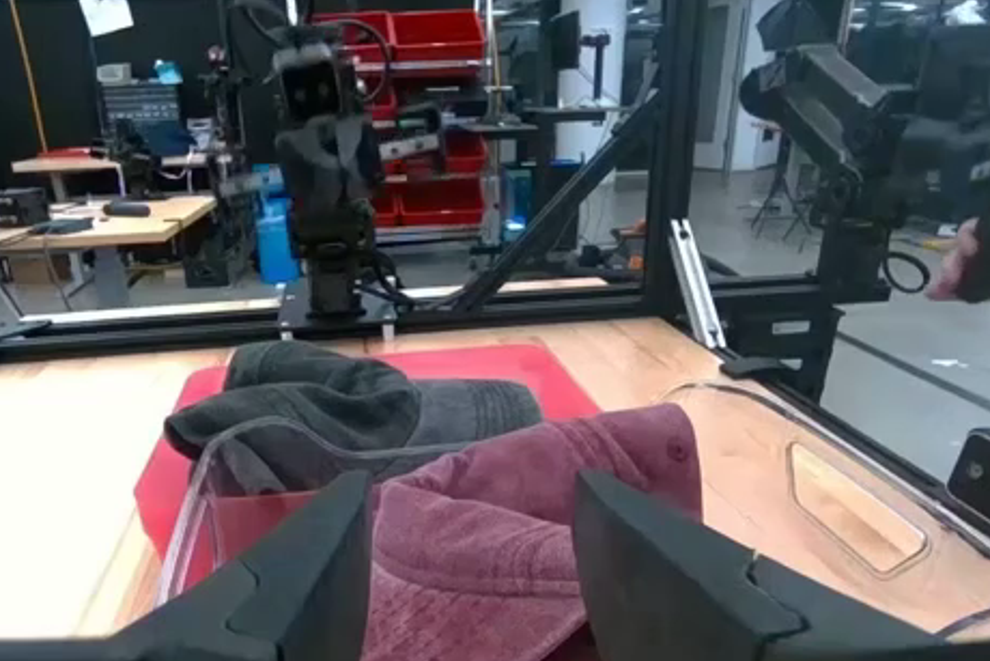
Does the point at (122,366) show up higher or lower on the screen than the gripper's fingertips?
The point at (122,366) is higher in the image.

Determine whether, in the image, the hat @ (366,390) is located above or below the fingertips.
The hat @ (366,390) appears above the fingertips in the image.

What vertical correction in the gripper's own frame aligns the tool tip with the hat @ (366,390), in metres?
The gripper should go 0.083 m down.

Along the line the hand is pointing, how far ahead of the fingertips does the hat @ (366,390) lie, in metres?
0.277 m or so.

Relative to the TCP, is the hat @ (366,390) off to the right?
no

